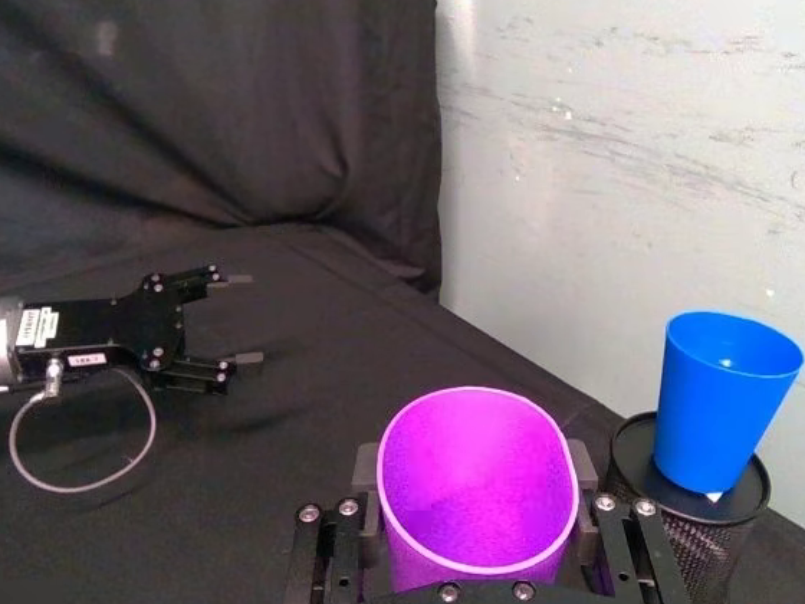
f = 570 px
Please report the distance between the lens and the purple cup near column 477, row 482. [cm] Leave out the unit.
17.1
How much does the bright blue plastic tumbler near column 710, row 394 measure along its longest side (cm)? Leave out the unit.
9.5
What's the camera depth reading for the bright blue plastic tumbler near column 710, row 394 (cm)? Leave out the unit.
26.5
